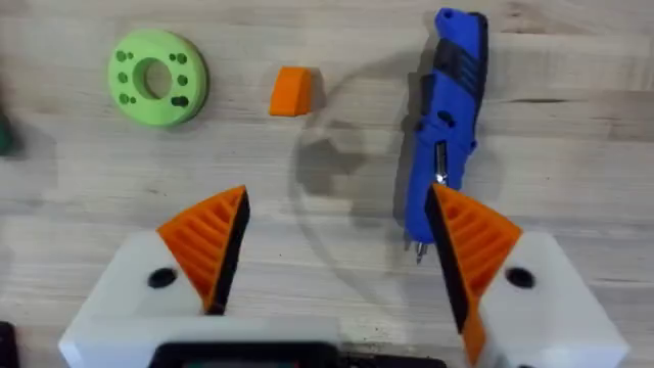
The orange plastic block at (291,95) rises 89 mm from the work surface.
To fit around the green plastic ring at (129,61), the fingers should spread 92 mm.
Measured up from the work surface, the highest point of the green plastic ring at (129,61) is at 22 mm.
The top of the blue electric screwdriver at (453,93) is 44 mm above the work surface.
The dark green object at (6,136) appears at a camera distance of 379 mm.
